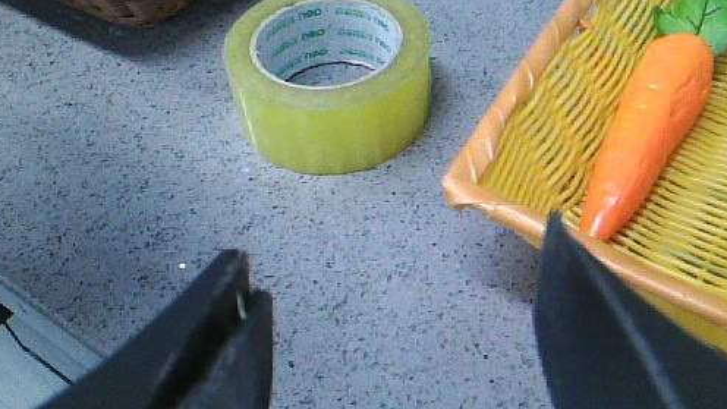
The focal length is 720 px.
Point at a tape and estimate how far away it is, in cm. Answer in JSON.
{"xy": [351, 123], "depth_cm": 35.8}
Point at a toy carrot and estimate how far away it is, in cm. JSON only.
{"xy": [663, 97], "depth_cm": 35.4}
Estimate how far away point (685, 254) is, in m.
0.326
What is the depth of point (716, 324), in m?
0.242
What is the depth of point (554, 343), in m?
0.104
